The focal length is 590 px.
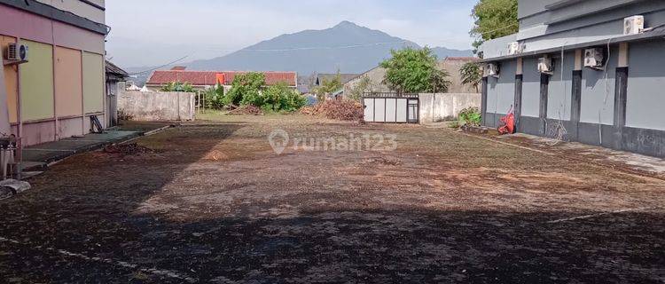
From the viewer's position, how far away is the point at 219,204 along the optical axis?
8523 millimetres

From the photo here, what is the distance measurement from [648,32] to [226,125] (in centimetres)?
1971

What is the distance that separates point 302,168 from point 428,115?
22336 millimetres

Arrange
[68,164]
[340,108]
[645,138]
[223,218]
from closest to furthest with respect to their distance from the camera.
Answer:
1. [223,218]
2. [68,164]
3. [645,138]
4. [340,108]

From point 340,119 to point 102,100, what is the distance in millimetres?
18657

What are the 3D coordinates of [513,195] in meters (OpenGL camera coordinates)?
(2.93, -0.87, -9.52)

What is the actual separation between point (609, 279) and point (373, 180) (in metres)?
6.14

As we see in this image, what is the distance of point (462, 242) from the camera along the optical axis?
251 inches

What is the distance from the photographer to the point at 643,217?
7848mm

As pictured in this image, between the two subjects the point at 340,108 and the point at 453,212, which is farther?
the point at 340,108

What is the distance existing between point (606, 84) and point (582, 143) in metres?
2.23

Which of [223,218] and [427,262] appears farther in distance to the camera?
[223,218]

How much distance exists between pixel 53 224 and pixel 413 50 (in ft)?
135

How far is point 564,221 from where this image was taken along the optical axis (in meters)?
7.53

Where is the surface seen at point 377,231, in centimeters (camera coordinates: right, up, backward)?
(52, -104, -687)

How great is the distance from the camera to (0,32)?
14102 mm

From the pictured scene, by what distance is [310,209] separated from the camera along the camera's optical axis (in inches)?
320

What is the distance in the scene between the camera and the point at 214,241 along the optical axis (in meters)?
6.36

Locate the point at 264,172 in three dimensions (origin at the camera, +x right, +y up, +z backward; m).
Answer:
(-1.38, -0.62, -12.01)

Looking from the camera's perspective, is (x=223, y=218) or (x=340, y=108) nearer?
(x=223, y=218)

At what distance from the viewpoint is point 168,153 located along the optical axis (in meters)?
15.8

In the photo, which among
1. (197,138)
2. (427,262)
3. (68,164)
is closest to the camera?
(427,262)

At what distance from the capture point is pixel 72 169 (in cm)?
1220
